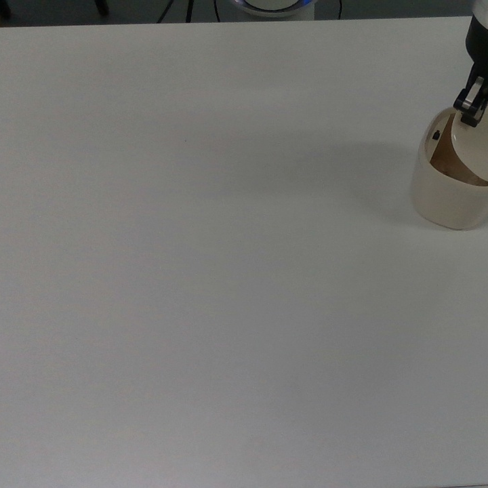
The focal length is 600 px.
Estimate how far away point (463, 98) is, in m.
0.676
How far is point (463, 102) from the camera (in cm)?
67.4
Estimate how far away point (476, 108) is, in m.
0.673
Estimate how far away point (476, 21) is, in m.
0.622
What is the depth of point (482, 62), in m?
0.645
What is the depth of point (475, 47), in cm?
64.0
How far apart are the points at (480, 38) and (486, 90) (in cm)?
7.6
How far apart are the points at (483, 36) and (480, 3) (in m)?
0.039
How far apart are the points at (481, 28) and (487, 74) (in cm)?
5.4
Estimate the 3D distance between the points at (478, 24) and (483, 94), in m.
0.107
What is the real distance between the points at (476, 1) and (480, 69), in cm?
7.7
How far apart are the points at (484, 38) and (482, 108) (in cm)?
11.9
